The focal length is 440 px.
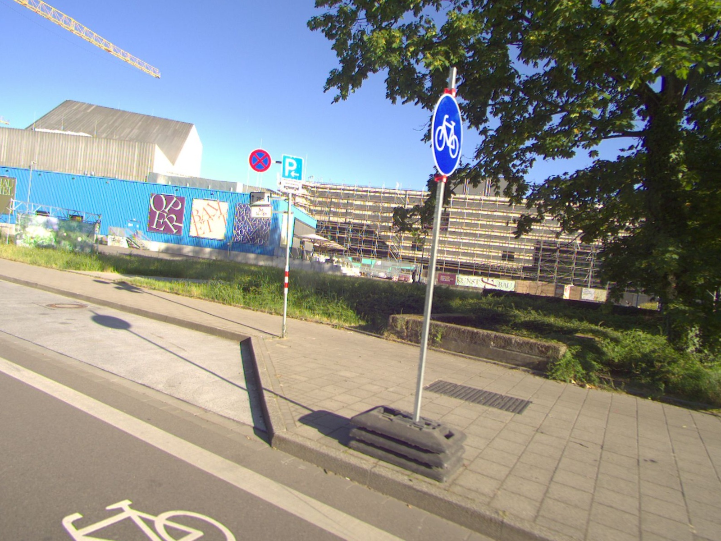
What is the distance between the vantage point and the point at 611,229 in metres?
11.9

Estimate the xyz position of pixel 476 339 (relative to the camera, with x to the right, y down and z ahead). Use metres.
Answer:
(2.08, 1.20, 7.96)

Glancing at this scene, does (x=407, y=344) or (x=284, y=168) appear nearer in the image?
(x=284, y=168)

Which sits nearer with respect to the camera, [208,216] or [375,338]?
[375,338]

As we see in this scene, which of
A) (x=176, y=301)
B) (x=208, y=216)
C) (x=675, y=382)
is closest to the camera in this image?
(x=675, y=382)

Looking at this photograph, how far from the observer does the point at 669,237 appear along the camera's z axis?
7.03 m

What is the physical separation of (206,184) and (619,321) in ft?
180

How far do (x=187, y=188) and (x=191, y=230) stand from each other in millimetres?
4832

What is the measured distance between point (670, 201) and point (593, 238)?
482cm

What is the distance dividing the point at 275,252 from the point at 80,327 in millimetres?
44450

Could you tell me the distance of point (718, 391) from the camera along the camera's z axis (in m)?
6.35

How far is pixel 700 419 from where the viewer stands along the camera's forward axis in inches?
219

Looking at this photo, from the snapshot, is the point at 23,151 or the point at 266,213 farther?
the point at 23,151

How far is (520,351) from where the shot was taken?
7468 millimetres

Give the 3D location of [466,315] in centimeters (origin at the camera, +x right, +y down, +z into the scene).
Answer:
(270, 111, 1130)

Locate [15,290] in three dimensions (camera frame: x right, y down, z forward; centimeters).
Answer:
(-904, 51, 1163)

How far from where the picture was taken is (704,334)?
25.1 ft

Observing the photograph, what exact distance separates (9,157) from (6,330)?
8933 cm

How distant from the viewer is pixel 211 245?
5256 centimetres

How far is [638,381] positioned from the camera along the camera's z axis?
7053 millimetres

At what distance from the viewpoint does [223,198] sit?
172 ft

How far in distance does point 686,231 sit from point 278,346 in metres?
7.41

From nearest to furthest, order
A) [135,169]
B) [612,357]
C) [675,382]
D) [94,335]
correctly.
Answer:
1. [675,382]
2. [94,335]
3. [612,357]
4. [135,169]
